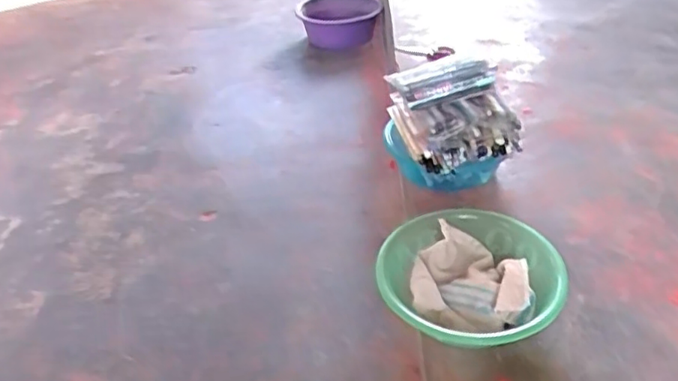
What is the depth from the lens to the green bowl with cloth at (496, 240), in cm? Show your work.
Opposite edges: (375, 280), (569, 280)
Real size across the view ≈ 25.7 cm
Apparent size = 569 - 375 = 194 px
Focal length ≈ 590 px
Depth = focal length × real size / apparent size = 590 × 25.7 / 194 = 78.2 cm
